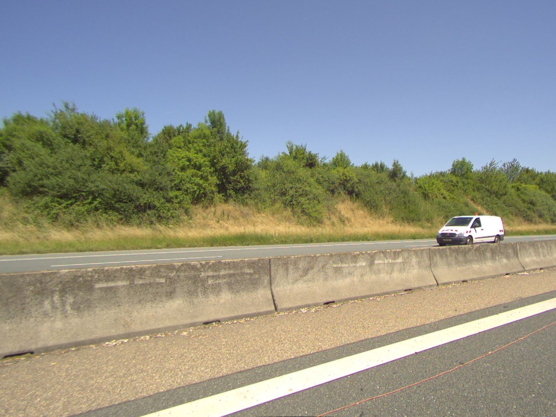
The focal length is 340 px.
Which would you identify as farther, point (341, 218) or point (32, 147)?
point (341, 218)

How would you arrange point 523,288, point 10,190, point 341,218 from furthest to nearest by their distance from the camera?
1. point 341,218
2. point 10,190
3. point 523,288

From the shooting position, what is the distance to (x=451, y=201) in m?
45.2

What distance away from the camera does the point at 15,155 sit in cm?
2356

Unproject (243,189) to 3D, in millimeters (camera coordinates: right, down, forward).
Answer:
(-3115, -1630, 31674)

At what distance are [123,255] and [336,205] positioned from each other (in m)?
24.9

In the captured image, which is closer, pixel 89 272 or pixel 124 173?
pixel 89 272

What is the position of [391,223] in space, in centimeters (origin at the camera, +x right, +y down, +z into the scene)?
(1236, 157, 3647)

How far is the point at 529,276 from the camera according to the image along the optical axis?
7.93 metres

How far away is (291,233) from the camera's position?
25504 mm

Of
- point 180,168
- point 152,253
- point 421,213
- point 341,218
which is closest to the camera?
point 152,253

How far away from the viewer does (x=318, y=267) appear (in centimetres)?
572

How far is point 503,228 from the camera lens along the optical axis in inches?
846

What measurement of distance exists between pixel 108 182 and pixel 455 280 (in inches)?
878

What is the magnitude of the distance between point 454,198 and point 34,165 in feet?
149

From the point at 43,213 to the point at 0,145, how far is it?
6164 millimetres

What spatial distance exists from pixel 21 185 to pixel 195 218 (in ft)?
35.2

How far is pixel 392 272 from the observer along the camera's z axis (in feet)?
21.8

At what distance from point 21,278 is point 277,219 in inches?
881

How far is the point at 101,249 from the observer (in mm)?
17869

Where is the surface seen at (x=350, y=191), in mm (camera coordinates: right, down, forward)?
(8589, -1967, 39910)

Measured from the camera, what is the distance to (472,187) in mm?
53930

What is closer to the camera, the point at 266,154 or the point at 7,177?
the point at 7,177
